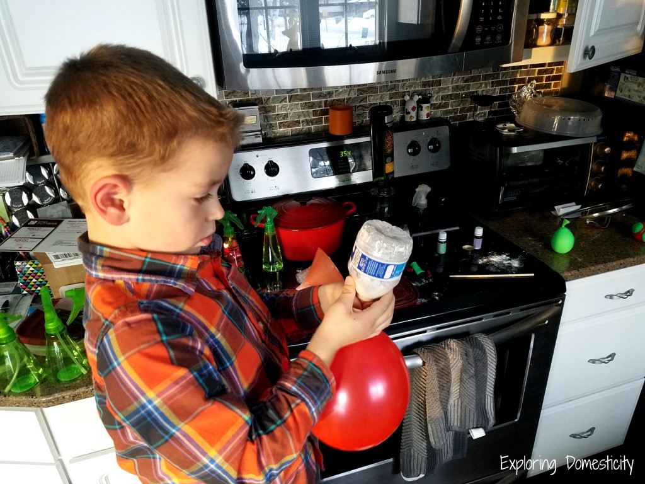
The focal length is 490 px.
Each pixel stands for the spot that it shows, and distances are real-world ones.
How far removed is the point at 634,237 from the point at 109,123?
1437 mm

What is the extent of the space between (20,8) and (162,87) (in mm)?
662

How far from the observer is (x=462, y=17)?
121cm

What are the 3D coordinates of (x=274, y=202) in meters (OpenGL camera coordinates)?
(-0.15, 0.12, -1.54)

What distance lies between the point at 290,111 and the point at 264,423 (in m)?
1.14

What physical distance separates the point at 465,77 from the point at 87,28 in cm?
122

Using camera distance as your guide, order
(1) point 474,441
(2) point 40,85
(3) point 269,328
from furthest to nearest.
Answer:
(1) point 474,441, (2) point 40,85, (3) point 269,328

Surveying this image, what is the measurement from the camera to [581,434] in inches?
65.2

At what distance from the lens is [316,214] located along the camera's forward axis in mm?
1261

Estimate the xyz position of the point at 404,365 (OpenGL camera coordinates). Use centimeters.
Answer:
(15, -23, -92)

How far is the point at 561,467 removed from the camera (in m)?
1.76

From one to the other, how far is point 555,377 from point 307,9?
1.25m

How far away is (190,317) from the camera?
656 millimetres

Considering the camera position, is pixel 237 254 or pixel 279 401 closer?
pixel 279 401

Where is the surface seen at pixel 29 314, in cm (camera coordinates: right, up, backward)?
(-69, -17, -116)

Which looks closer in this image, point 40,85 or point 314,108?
point 40,85

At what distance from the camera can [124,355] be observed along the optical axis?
22.7 inches

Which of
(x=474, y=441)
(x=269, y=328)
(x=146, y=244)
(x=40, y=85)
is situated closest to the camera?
(x=146, y=244)

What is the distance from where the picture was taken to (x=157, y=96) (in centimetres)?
58

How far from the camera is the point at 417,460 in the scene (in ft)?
4.07

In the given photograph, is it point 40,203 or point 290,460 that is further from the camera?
point 40,203

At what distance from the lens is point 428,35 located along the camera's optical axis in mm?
1245

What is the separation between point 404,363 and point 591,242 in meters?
0.82
